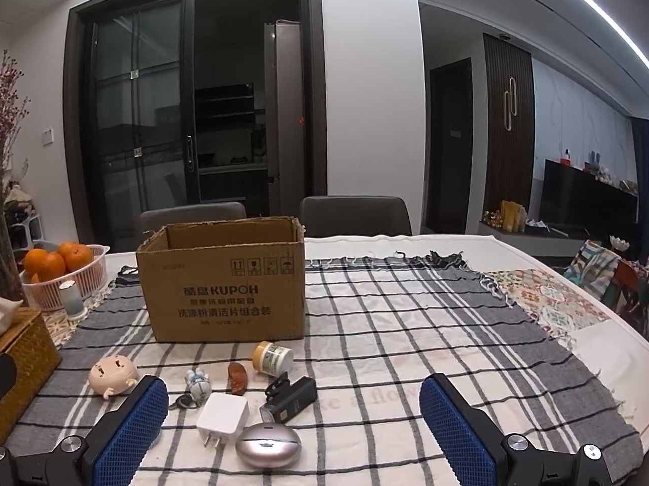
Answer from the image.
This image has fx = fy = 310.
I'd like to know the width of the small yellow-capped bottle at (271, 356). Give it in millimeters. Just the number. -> 52
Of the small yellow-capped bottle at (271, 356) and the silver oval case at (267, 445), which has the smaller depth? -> silver oval case
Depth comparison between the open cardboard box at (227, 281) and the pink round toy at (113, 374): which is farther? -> open cardboard box
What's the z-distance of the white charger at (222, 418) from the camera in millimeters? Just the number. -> 297
